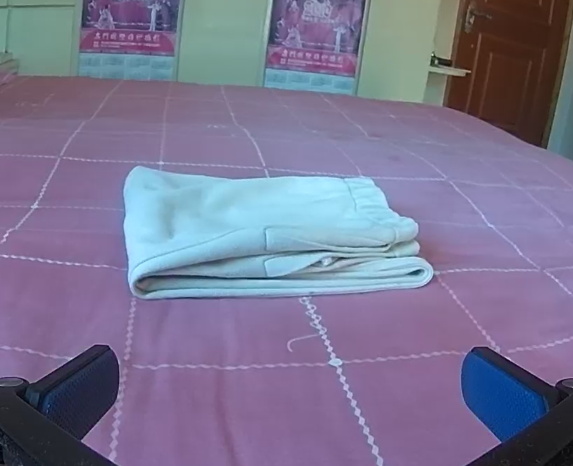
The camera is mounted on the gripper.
Operator: Going by depth from the camera, is the spot at <143, 182> the nearer one relative to the spot at <224, 421>? (yes/no)
Robot: no
Operator: Give me the depth of the spot at <138, 271>.
Robot: 48.2 cm
Operator: Is the spot at <238, 198> more in the foreground than the spot at <125, 126>? (yes/no)
Robot: yes
Operator: Which is nearer in depth, the spot at <231, 206> or the spot at <456, 21>?
Robot: the spot at <231, 206>
Operator: Tell me the distance between the spot at <456, 21> and the spot at <224, 421>.
Robot: 282.5 cm
Operator: how far is it the spot at <231, 206> to the spot at <238, 198>
Robot: 2.5 cm
Operator: What is the distance between the spot at <138, 271> and the spot at <143, 182>, measured point to point?
Robot: 16.4 cm
